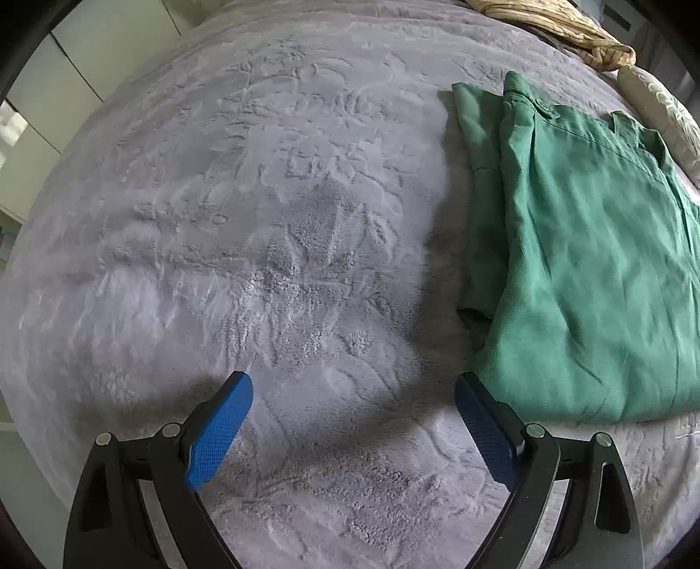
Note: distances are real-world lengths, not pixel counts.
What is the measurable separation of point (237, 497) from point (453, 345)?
0.454ft

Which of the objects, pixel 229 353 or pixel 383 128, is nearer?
pixel 229 353

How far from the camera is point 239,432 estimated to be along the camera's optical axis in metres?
0.111

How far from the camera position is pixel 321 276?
13.4cm

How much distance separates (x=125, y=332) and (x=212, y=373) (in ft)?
0.256

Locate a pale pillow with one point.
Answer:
(669,114)

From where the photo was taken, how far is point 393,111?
166mm

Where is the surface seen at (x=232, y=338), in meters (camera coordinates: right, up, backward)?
(-0.061, -0.023, -0.125)

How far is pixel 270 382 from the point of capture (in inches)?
4.67

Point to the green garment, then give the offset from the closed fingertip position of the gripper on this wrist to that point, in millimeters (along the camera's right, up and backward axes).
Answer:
(582,262), offset (139, 53, 13)

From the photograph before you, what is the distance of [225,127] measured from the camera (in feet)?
0.537

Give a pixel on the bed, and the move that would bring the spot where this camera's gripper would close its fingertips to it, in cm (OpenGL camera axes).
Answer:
(228, 218), offset (-7.4, 7.9, -1.3)

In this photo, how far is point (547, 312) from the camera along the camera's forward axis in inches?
4.38

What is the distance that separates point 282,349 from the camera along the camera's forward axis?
12.3cm

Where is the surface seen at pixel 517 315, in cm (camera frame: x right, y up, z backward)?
(7.8, -1.1, -10.9)

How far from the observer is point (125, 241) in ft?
0.470

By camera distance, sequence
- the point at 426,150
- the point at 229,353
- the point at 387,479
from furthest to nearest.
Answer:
the point at 426,150 → the point at 229,353 → the point at 387,479

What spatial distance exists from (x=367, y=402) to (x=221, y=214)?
133mm

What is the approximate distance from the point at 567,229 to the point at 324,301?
0.502 feet

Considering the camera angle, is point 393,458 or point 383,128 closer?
point 393,458
